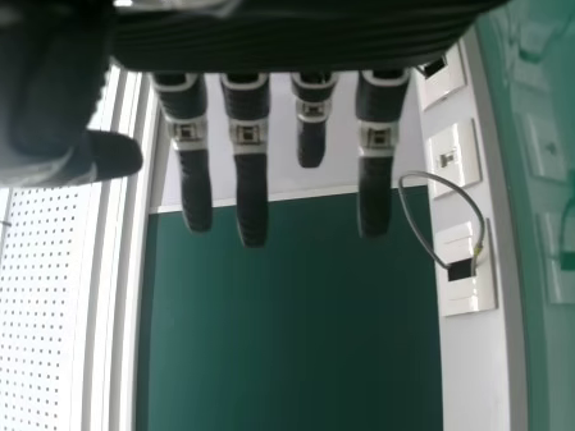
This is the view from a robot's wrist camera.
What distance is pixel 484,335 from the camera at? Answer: 45.5 centimeters
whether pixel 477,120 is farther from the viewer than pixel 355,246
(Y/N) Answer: N
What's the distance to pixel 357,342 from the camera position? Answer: 53.5 centimeters
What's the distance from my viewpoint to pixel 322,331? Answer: 55.0 centimeters
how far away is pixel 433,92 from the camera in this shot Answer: 54.4 centimeters
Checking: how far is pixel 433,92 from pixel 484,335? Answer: 28.1 centimeters
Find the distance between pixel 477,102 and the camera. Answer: 49.1 centimeters
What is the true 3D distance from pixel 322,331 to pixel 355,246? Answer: 10.7 centimeters
